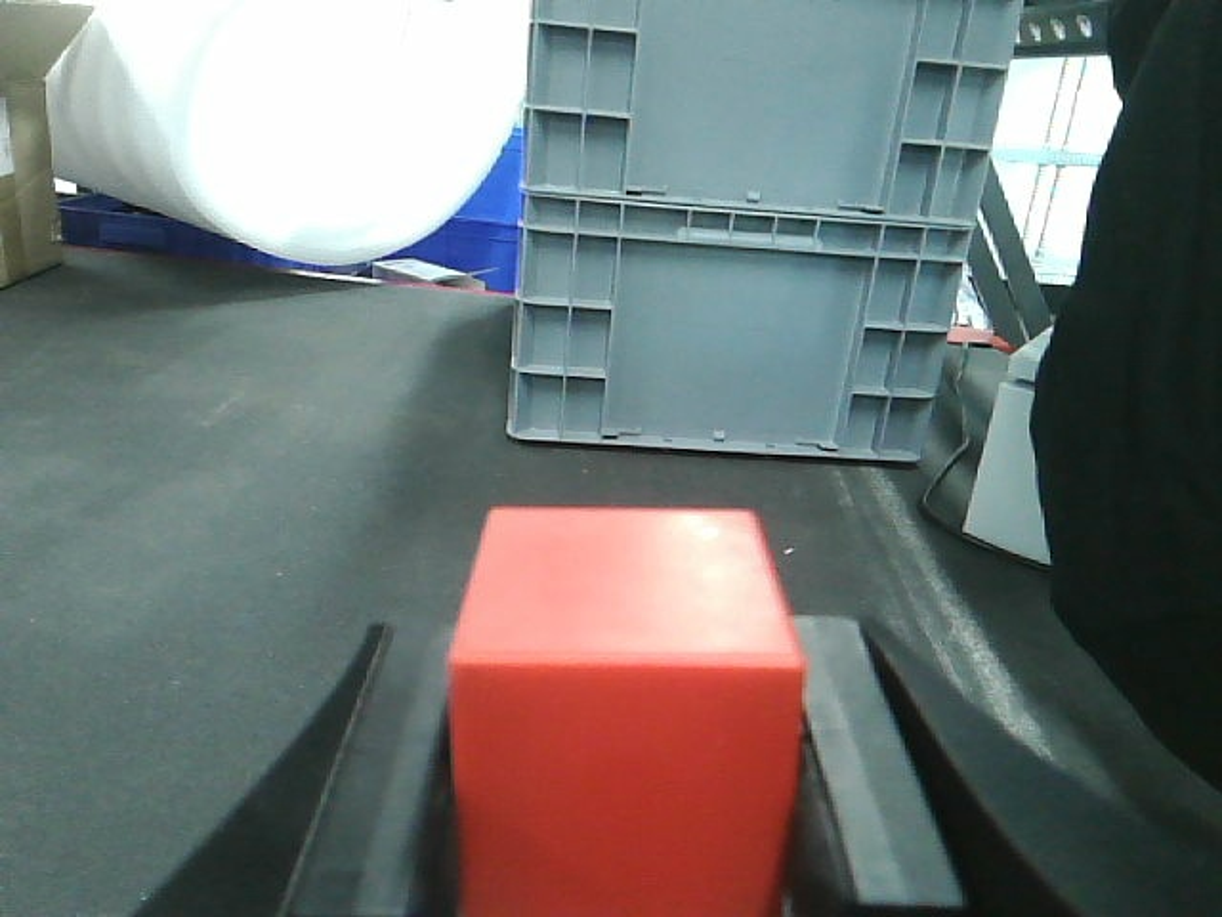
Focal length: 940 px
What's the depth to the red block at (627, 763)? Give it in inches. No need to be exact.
3 in, roughly.

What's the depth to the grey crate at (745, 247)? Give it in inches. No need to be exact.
33 in, roughly.

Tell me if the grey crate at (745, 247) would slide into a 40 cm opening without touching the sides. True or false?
True

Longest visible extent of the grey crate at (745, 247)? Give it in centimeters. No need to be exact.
My estimate is 39 cm.

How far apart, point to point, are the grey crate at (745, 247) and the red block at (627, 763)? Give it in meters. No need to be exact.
Approximately 0.77 m.

